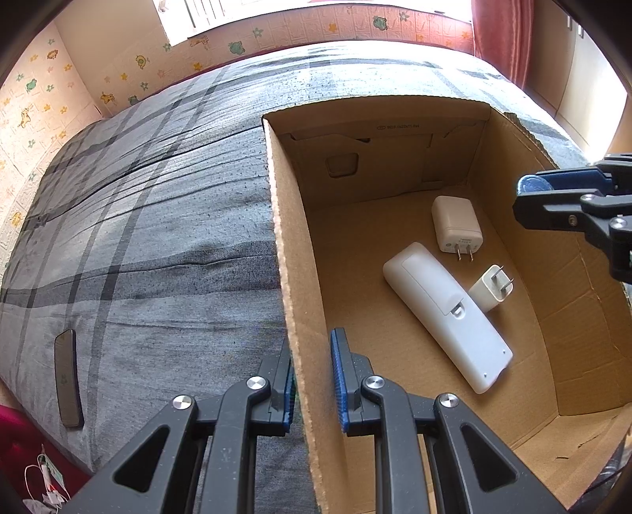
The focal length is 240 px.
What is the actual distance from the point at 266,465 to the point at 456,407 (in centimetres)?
15.2

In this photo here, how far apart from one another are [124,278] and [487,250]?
1.384 ft

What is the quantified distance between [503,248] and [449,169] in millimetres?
101

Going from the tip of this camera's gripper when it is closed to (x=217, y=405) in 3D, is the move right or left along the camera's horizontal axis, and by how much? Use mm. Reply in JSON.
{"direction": "left", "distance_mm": 32}

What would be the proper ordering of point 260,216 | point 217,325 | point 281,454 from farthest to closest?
point 260,216 > point 217,325 > point 281,454

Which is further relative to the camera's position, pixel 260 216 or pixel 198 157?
pixel 198 157

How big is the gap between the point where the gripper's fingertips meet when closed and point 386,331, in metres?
0.075

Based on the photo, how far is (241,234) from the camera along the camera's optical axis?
24.6cm

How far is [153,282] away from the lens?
239 millimetres

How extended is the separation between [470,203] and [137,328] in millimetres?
368

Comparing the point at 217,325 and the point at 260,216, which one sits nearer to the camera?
the point at 217,325

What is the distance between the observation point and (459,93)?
1.138 feet

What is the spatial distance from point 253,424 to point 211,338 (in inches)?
5.89

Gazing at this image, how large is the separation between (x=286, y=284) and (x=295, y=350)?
0.077ft

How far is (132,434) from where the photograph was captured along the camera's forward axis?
15.5 cm

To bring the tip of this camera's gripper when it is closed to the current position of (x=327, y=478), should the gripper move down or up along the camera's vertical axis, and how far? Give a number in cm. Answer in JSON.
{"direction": "down", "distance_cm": 3.2}

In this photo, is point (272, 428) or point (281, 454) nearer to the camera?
point (272, 428)

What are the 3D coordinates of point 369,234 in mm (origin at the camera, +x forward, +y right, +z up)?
(218, 53, 36)

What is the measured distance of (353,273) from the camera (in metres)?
0.202

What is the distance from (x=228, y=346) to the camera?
19.2 centimetres

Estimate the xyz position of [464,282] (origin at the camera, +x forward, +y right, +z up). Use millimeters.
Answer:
(184, 135, -8)

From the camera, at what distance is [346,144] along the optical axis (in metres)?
0.183

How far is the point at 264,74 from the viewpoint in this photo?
47.7 cm

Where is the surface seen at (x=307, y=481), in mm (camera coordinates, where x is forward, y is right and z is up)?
(130, -3, -152)

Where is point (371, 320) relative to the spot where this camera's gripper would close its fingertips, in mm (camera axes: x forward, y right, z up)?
(53, 47, -1)

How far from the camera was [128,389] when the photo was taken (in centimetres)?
17.9

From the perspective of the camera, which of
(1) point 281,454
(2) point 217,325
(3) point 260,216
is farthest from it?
(3) point 260,216
